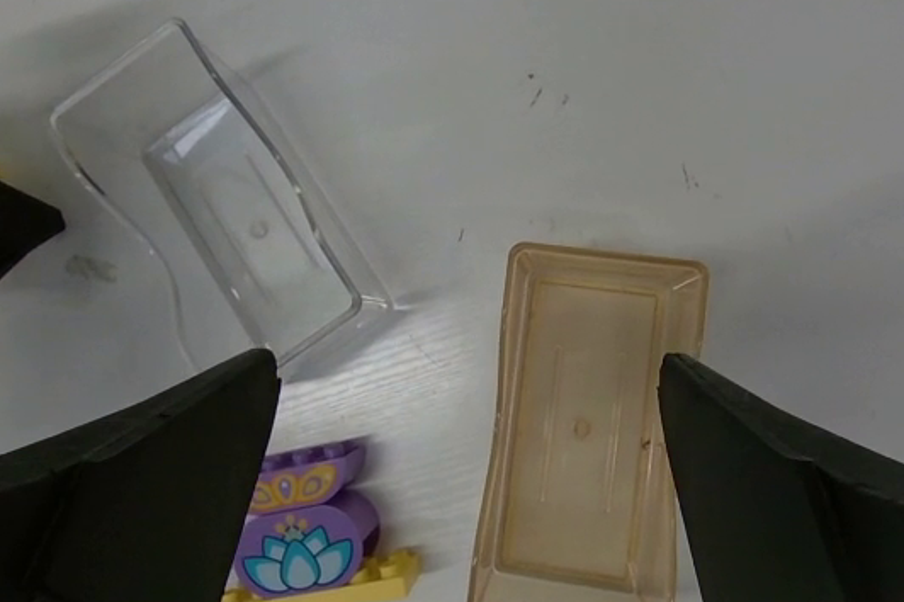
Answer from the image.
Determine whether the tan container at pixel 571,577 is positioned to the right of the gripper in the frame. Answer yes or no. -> yes
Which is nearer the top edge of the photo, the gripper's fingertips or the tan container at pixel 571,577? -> the gripper's fingertips
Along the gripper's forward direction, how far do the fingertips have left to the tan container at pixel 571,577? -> roughly 17 millimetres
